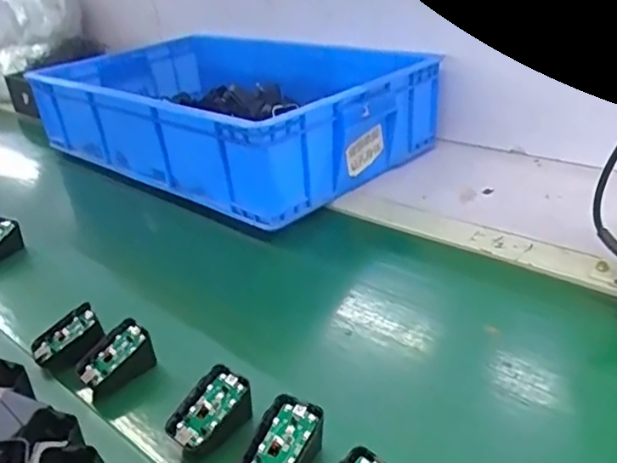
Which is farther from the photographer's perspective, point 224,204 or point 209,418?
point 224,204

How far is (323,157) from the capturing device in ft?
2.530

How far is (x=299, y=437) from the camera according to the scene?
0.436 meters

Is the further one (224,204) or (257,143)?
(224,204)

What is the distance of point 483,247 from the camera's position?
0.681 metres

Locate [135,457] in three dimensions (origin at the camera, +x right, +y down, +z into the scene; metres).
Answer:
(-0.133, 0.174, 0.456)

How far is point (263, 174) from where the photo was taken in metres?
0.724

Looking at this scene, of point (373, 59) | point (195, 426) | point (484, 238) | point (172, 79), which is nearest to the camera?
point (195, 426)

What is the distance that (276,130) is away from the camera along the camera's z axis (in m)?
0.706

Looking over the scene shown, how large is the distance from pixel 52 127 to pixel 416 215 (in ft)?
2.323

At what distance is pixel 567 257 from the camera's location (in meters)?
0.634

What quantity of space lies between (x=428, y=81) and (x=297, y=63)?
0.928 feet

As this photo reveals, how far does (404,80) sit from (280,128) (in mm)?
255

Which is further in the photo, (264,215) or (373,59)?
(373,59)

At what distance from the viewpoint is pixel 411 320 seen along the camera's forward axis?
0.581m

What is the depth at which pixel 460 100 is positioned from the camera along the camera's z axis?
96.6cm

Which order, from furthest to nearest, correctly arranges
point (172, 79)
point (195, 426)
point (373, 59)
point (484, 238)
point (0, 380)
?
point (172, 79) > point (373, 59) > point (484, 238) > point (0, 380) > point (195, 426)

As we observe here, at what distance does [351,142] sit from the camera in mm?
816

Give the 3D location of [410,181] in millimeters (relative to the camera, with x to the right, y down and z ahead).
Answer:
(150, -73, 867)

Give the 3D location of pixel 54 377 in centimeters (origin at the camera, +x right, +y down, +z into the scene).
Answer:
(-24.7, 14.2, 57.6)

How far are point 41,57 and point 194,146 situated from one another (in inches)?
36.42

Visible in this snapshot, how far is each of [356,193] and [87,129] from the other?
500 millimetres

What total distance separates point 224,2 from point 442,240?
3.193 ft
